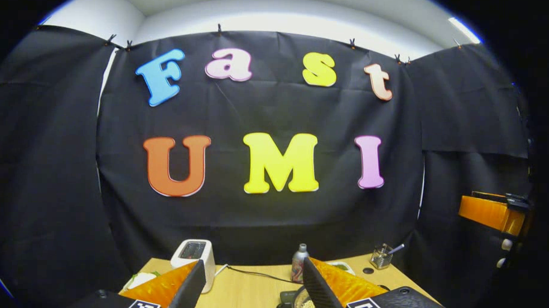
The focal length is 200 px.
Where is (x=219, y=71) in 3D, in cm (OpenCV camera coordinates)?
(-21.4, -39.9, 71.1)

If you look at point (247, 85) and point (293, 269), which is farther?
point (247, 85)

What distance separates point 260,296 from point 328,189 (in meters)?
0.52

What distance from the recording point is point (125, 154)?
0.64 metres

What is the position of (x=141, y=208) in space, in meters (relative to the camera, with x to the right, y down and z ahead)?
(-0.561, 0.241, 0.641)

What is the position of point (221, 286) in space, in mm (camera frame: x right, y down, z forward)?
(-156, 456, 441)

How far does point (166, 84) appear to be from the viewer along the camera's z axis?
0.68 metres

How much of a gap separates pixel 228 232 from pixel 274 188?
280 mm

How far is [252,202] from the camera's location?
2.335 ft

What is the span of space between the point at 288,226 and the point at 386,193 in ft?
1.66

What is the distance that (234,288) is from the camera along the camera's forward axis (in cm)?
43.5

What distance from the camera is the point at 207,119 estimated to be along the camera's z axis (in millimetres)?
701

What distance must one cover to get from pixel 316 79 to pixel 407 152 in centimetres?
59.7

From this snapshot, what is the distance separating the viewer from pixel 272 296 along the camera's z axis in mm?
404

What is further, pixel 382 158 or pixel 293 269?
pixel 382 158

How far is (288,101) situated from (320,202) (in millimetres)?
480

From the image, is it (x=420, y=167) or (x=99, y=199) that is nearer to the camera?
(x=99, y=199)

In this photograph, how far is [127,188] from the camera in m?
0.63

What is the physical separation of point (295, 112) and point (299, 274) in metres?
0.67

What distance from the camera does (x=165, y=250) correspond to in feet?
2.14

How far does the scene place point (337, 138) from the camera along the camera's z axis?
0.78 metres
